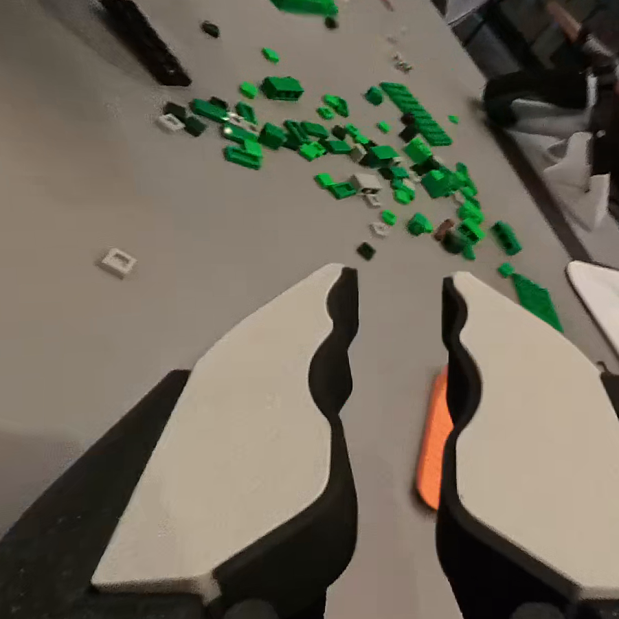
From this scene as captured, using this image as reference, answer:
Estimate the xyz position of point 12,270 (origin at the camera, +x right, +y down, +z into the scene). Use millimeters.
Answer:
(-80, -11, 171)

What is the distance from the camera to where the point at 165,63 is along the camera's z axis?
10.52 inches

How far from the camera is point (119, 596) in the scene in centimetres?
6.5

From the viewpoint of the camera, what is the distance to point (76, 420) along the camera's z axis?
154mm

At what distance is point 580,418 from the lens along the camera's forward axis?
79 mm

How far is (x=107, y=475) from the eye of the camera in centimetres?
8.0

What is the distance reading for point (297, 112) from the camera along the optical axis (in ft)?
1.064

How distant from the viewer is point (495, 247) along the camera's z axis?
0.361 m

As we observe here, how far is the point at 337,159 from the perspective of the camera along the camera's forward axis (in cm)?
31.6

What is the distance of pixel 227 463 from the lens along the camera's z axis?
0.261ft
